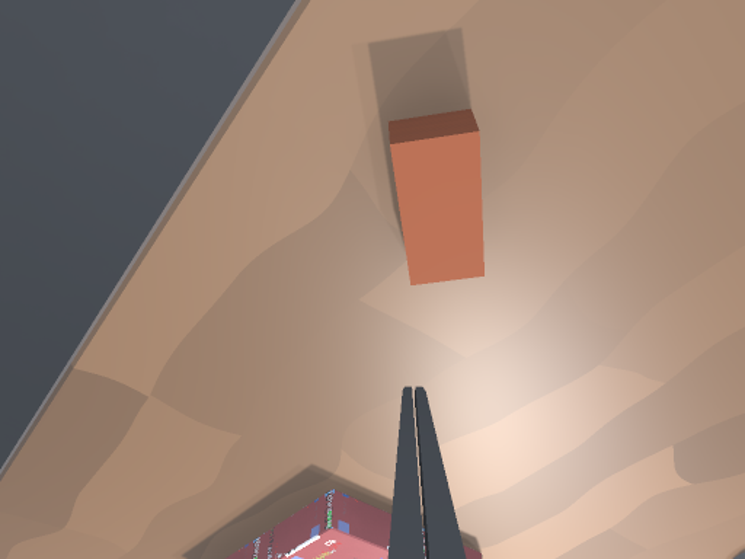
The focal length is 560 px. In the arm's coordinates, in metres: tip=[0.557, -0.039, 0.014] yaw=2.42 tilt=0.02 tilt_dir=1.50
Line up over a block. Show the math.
Block: pixel (440, 195)
Spot straight below the gripper: (398, 226)
Offset right in the picture ≈ 0.012 m
Offset up in the picture ≈ 0.024 m
Picture right, in the arm's axes = (cos(yaw), sin(yaw)) = (cos(2.42), sin(2.42)) = (-0.751, 0.661)
Picture up, in the arm's axes = (-sin(yaw), cos(yaw)) = (-0.661, -0.751)
Move = offset right × picture right + offset up × picture up = 0.012 × (-0.751, 0.661) + 0.024 × (-0.661, -0.751) = (-0.025, -0.010) m
New position = tip + move = (0.557, -0.039) + (-0.025, -0.010) = (0.532, -0.049) m
Distance to move = √((-0.025)² + (-0.010)²) = 0.027 m
Already lined up (within 0.02 m)? 0.027 ≥ 0.02, so no
